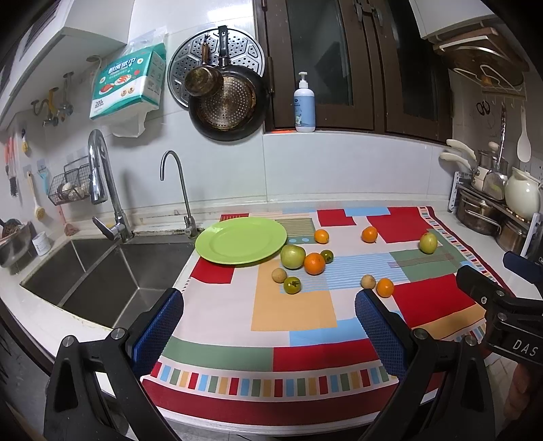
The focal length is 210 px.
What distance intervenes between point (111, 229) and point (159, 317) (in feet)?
2.097

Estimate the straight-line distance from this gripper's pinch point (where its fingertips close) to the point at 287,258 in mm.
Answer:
261

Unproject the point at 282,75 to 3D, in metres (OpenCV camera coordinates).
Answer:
(0.041, -0.482, 0.516)

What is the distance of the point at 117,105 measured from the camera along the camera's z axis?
0.380 metres

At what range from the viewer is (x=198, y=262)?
0.430 m

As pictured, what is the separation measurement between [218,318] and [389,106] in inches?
30.72

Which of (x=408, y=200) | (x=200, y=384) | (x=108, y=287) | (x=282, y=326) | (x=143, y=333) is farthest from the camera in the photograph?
(x=408, y=200)

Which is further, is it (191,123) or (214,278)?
(191,123)

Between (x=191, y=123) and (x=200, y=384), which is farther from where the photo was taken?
(x=191, y=123)

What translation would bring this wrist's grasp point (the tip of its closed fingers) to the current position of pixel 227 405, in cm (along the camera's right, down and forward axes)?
(-4.8, 16.9, 4.5)

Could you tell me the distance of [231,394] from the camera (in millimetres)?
189

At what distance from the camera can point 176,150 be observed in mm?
569

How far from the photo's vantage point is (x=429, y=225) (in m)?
0.511

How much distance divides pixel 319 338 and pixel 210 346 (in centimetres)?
15.4

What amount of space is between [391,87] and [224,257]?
2.474ft

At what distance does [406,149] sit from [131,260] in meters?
1.003

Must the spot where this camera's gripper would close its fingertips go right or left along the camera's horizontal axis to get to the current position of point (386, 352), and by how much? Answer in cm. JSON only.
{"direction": "right", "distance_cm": 5.0}

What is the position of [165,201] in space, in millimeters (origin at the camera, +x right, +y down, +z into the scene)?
(-356, -100, 650)

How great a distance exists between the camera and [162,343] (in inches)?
3.01

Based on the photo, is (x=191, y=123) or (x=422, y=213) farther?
(x=422, y=213)

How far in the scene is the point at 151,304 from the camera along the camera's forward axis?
59.5 centimetres

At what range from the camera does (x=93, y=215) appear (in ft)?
2.239

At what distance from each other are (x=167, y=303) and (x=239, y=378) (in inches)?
7.58

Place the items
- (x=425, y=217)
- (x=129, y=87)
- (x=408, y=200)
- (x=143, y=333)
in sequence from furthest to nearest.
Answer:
(x=408, y=200) > (x=425, y=217) > (x=129, y=87) > (x=143, y=333)

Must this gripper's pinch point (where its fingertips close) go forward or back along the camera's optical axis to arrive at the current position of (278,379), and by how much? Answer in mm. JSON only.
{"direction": "forward", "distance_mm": 77}

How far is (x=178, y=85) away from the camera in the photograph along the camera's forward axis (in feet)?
1.526

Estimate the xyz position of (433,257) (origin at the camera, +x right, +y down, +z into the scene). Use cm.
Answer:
(39.1, 6.5, 37.8)
